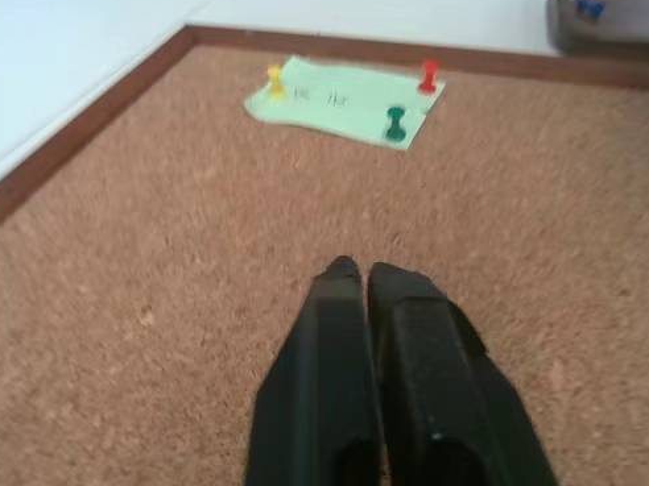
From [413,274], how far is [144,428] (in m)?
0.081

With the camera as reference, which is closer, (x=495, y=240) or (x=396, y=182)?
(x=495, y=240)

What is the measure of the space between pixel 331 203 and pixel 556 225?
72 millimetres

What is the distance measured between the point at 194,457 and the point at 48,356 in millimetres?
55

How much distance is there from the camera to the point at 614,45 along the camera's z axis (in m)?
0.237

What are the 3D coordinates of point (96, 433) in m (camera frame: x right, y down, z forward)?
(-0.056, 0.047, 0.126)

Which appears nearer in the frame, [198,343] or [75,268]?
[198,343]

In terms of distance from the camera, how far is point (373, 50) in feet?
0.814

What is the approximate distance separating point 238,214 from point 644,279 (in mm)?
126

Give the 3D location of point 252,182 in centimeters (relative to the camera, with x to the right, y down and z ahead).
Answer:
(-2.6, -2.2, 18.9)

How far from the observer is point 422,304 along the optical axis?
76 millimetres

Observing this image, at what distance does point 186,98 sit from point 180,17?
11.3 centimetres

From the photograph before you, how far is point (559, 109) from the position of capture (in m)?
0.204

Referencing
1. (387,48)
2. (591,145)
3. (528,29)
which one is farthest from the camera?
(528,29)

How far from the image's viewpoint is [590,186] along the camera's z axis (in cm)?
17.2

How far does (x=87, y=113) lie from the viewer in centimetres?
22.8

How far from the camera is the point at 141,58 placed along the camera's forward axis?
0.280 meters

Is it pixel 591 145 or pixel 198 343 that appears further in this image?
pixel 591 145

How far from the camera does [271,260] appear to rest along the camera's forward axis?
162 millimetres

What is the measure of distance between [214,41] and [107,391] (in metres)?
0.203

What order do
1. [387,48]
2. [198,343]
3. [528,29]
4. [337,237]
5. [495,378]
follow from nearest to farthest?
[495,378] → [198,343] → [337,237] → [387,48] → [528,29]

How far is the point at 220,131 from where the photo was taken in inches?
8.44

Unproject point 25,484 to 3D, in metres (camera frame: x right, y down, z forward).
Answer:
(-0.070, 0.056, 0.119)
